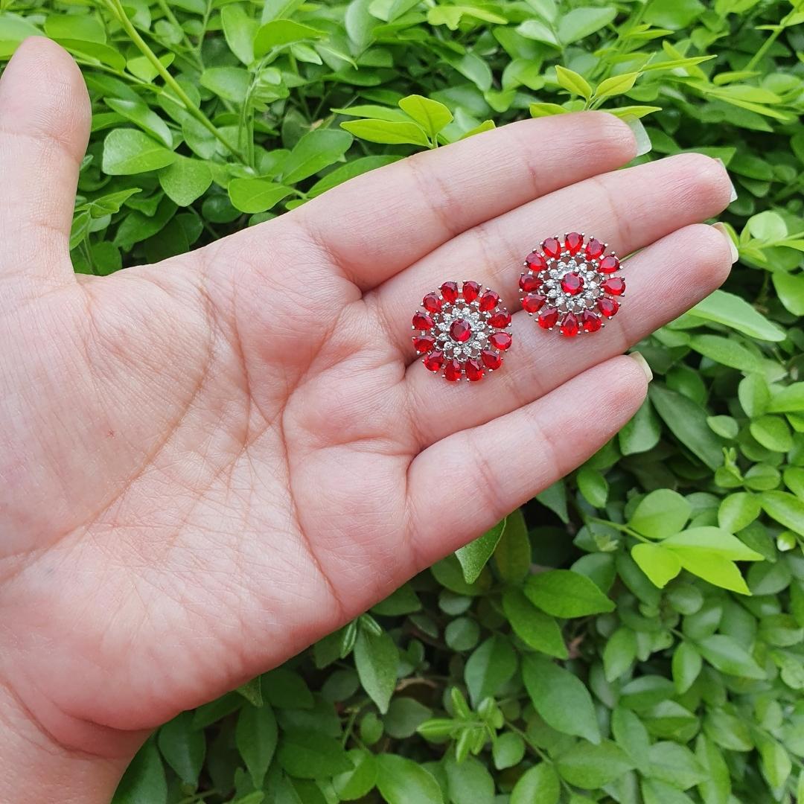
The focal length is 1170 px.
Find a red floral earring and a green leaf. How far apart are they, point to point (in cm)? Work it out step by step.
Red floral earring: pixel (572, 284), depth ≈ 25.6 cm
Green leaf: pixel (736, 316), depth ≈ 26.4 cm
Offset in the image plane ≈ 3.9 cm
Depth offset = 26.4 - 25.6 = 0.8 cm
Total distance = sqrt(offset in the image plane^2 + depth offset^2) = sqrt(3.9^2 + 0.8^2) = 4.0 cm
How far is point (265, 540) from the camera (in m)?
0.26
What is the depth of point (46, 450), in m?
0.25
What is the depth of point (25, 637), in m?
0.25
